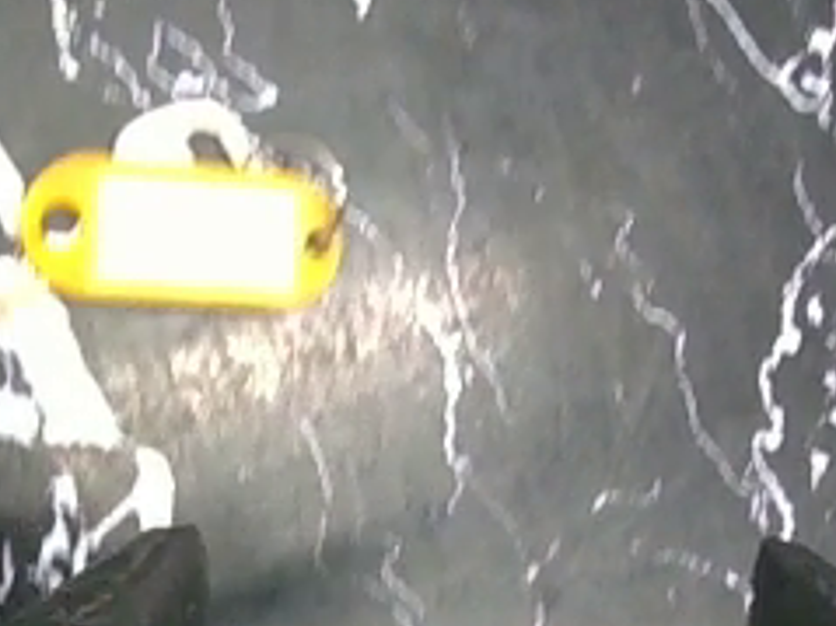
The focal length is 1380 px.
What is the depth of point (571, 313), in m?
0.241
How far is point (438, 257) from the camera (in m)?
0.232
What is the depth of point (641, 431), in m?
0.245
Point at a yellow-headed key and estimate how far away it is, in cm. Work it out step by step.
Position in the image: (176, 229)
Edge pixels: (23, 221), (336, 250)
Apparent size = √((336 - 23)² + (250 - 221)²) = 314 px
Actual size ≈ 4.8 cm
Depth = focal length × actual size / apparent size = 1380 × 4.8 / 314 = 21.1 cm
